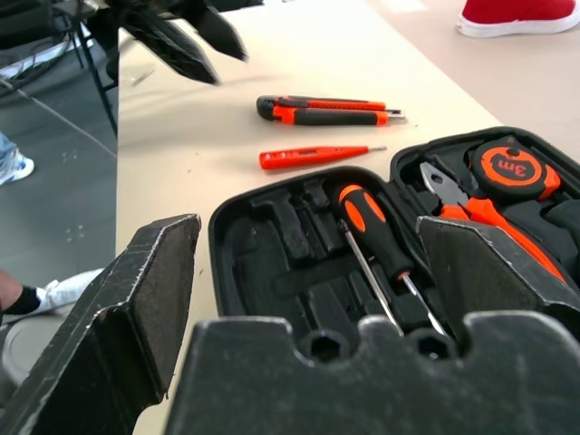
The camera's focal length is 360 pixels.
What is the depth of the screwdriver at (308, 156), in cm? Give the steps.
Real size ≈ 12.3 cm
Edges: (259, 161), (385, 149)
Size in pixels = √((385 − 259)² + (161 − 149)²) = 127 px
Depth = focal length × real size / size in pixels = 360 × 12.3 / 127 = 34.9 cm
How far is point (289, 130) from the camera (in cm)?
37.8
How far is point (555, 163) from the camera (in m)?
0.29
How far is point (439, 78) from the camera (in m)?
0.43
